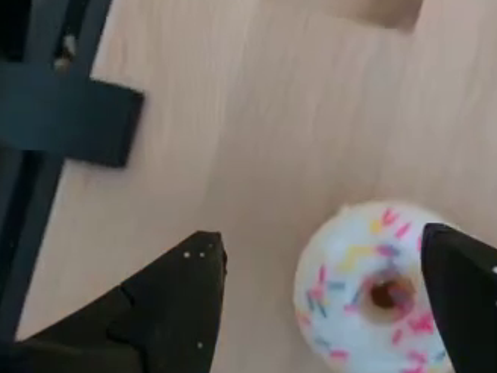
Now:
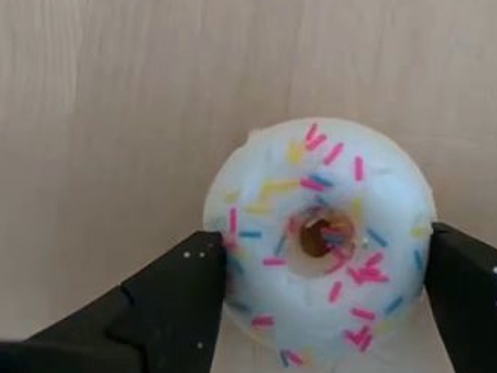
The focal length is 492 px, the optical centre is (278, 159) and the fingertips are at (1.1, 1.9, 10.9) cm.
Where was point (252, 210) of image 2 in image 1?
[337, 267]
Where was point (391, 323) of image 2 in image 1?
[439, 368]
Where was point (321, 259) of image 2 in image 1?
[387, 311]
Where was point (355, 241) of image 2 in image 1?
[414, 299]
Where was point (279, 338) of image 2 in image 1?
[350, 369]
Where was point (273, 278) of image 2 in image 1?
[349, 321]
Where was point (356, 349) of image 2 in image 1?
out of view
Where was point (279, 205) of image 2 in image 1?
[358, 265]
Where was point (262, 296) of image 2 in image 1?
[340, 334]
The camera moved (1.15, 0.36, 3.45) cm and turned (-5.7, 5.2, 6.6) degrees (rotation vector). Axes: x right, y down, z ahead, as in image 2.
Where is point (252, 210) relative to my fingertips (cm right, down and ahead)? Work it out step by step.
In image 1: (337, 267)
Lens distortion: small
Without the rotation = (337, 267) rotated by (5.7, -5.2, -6.6) degrees = (300, 211)
Shift in x = 300 - 252 = 48 px
Pixels from centre = 300 - 278 = 22 px
Depth = (focal length * move right - pixels from centre * move ahead) / shift = (492 * 1.15 - 22 * 3.45) / 48 = (565.8 - 75.9) / 48 = 489.9 / 48 = 10.2 cm
Right of the camera = (x - centre x) * depth / focal length = (252 - 278) * 10.2 / 492 = -0.5 cm
Down from the camera = (y - centre y) * depth / focal length = (210 - 159) * 10.2 / 492 = 1.1 cm
Offset = (right, down, depth) - fingertips = (-0.5, 1.1, 10.2) - (1.1, 1.9, 10.9) = (-1.6, -0.8, -0.7) cm
Between the fingers? yes
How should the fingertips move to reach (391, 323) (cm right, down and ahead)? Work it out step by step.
In image 1: (439, 368)
Lens distortion: small
Without the rotation = (439, 368) rotated by (5.7, -5.2, -6.6) degrees = (405, 292)
Shift in y = 292 - 323 = -31 px
Pixels from centre = 292 - 159 = 133 px
Depth = (focal length * move down - pixels from centre * move ahead) / shift = (492 * 0.36 - 133 * 3.45) / (-31) = (177.12 - 458.85) / (-31) = -281.73 / (-31) = 9.1 cm
Right of the camera = (x - centre x) * depth / focal length = (391 - 278) * 9.1 / 492 = 2.1 cm
Down from the camera = (y - centre y) * depth / focal length = (323 - 159) * 9.1 / 492 = 3.0 cm
Offset = (right, down, depth) - fingertips = (2.1, 3.0, 9.1) - (1.1, 1.9, 10.9) = (1.0, 1.1, -1.8) cm
Between the fingers? yes
